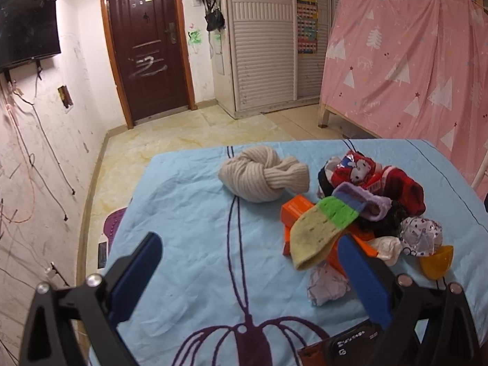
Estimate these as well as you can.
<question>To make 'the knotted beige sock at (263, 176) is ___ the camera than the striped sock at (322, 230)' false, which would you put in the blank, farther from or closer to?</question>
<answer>closer to</answer>
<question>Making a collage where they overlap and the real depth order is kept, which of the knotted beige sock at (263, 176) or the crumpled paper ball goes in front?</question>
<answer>the crumpled paper ball</answer>
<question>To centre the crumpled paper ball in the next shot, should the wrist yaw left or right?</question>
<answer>right</answer>
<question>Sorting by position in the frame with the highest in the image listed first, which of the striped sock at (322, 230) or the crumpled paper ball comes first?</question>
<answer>the striped sock</answer>
